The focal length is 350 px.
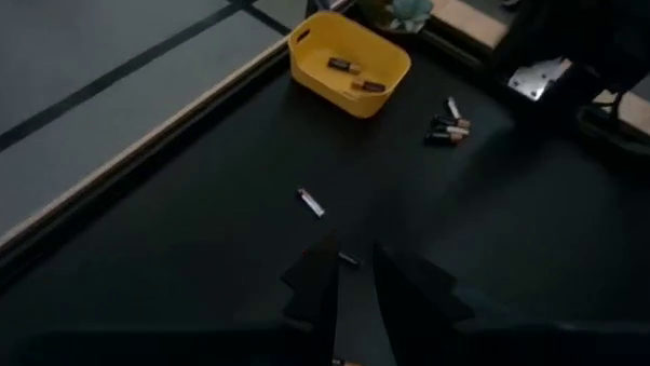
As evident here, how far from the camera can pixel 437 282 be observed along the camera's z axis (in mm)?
72

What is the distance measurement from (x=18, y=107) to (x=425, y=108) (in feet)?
5.332

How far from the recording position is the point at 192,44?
166.9cm

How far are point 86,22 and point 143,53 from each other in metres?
0.351

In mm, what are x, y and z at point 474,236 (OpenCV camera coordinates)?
(178, 64, 416)

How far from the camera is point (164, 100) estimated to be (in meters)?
1.478

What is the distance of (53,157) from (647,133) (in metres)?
1.676

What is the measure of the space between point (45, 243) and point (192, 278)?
0.147 metres

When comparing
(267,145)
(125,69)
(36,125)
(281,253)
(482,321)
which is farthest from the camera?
(125,69)

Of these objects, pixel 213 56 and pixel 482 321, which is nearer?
pixel 482 321

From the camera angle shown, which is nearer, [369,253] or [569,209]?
[369,253]

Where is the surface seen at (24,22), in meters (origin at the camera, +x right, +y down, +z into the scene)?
(-1.391, -0.744, 1.602)

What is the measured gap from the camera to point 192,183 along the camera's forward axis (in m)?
0.399

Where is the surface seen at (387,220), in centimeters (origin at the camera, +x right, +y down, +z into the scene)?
(7.2, 4.4, 41.0)

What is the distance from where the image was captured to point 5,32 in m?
1.554

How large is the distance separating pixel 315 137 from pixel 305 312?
0.406 metres

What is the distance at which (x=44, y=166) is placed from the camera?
1260 mm

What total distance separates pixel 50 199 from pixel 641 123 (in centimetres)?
161.0

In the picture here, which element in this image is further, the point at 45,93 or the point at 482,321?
the point at 45,93

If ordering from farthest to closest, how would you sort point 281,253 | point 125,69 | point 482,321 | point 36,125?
1. point 125,69
2. point 36,125
3. point 281,253
4. point 482,321

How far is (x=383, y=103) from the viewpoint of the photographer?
1.540ft

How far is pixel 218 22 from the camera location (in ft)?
5.822

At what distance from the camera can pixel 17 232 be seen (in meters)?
0.327
